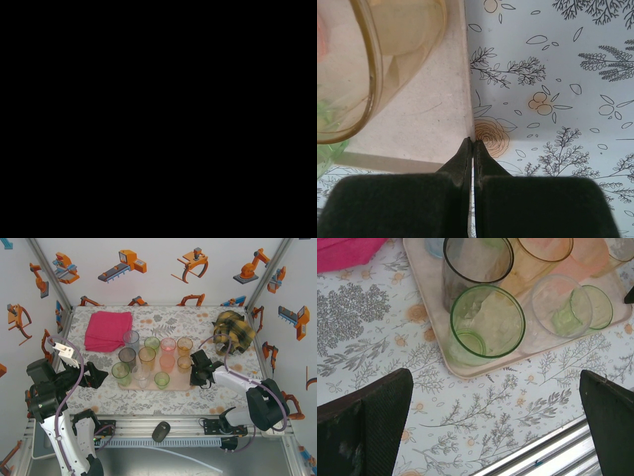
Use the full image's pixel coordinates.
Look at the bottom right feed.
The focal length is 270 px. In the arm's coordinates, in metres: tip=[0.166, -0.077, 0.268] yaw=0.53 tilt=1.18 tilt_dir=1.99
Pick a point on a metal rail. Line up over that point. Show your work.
Metal rail: pixel (550, 465)
Where the gripper would land: (447, 405)
Gap right in the picture ≈ 0.160 m
Gap up in the picture ≈ -0.085 m
Picture right, in the arm's axes = (cos(yaw), sin(yaw)) = (cos(0.53), sin(0.53)) = (0.863, 0.506)
Picture up, in the arm's axes = (-sin(yaw), cos(yaw)) = (-0.506, 0.863)
Move = gap right · picture right + gap up · picture up = 0.160 · (0.863, 0.506) + (-0.085) · (-0.506, 0.863) = (0.181, 0.008) m
Goal = tip + move = (0.166, -0.077) + (0.181, 0.008) = (0.347, -0.069) m
Distance to move = √(0.181² + 0.008²) = 0.181 m
Lined up before moving (within 0.02 m)? 0.181 ≥ 0.02, so no
